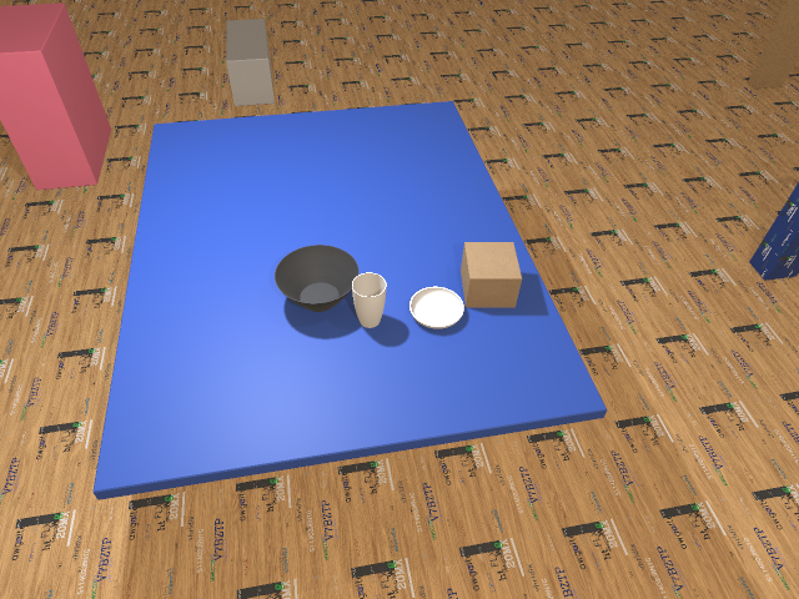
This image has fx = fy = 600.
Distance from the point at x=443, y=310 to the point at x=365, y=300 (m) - 0.187 m
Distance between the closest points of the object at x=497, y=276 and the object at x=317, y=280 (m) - 0.215 m
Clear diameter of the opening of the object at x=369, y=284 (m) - 0.062 m
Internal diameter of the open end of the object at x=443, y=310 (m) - 0.103 m
